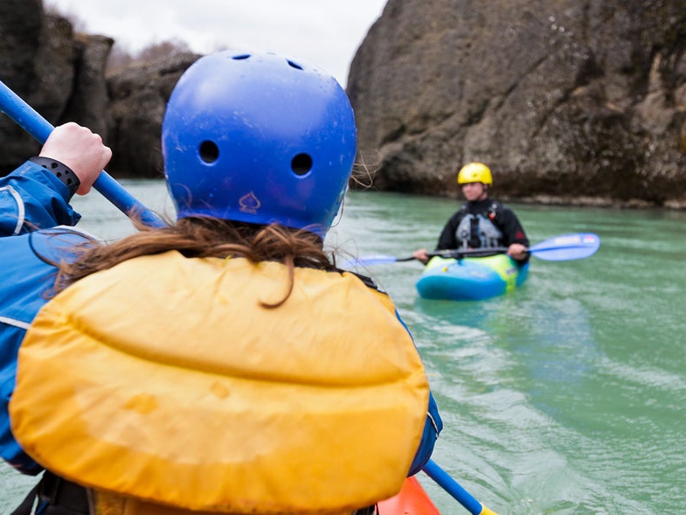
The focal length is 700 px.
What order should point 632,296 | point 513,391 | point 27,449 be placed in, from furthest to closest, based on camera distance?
point 632,296 > point 513,391 > point 27,449

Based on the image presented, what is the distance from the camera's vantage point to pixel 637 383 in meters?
3.26

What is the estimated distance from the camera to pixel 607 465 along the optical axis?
2.42 m

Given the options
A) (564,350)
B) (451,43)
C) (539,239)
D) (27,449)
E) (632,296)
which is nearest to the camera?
(27,449)

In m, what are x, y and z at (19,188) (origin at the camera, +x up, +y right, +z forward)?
(0.11, -0.51, 1.10)

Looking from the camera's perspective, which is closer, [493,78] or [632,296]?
[632,296]

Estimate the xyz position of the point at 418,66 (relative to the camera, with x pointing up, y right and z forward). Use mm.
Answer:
(4692, 1852, 17095)

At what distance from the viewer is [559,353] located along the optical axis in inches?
148

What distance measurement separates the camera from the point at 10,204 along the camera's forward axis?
106cm

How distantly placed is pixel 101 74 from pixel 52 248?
20.2 m

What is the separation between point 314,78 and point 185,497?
2.05 ft

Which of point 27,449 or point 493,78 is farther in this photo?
point 493,78

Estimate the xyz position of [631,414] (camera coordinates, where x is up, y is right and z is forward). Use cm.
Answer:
(-65, 120, 288)

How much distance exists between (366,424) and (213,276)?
255 mm

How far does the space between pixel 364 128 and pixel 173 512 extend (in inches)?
711

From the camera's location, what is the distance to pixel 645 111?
13.8m

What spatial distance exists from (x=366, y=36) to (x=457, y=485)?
61.5 ft

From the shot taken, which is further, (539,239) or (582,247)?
(539,239)

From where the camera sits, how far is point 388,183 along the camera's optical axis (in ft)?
57.9

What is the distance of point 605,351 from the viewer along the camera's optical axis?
149 inches

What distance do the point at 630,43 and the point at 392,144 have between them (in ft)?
19.4

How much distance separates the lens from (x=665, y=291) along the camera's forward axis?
5.35m

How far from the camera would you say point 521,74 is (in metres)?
15.2
